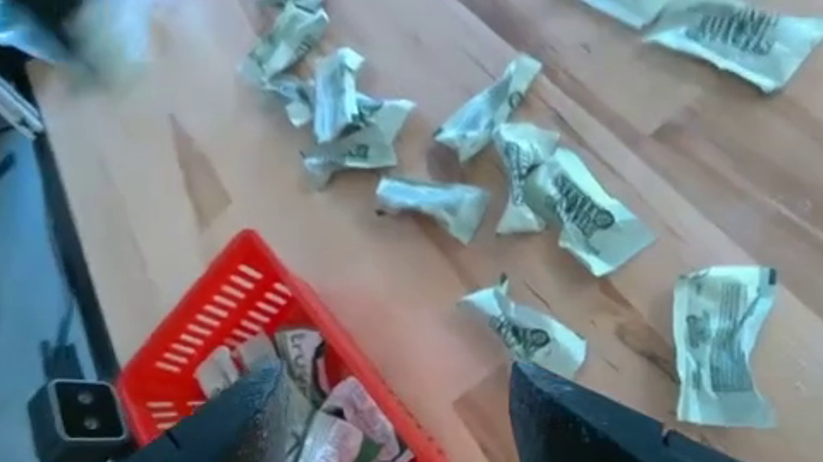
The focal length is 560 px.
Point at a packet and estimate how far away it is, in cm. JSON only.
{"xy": [724, 301], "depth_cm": 20.9}
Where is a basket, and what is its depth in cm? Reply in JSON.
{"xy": [249, 299], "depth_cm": 29.6}
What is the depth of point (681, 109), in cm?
23.8
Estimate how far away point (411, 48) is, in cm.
32.1
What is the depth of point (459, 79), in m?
0.299
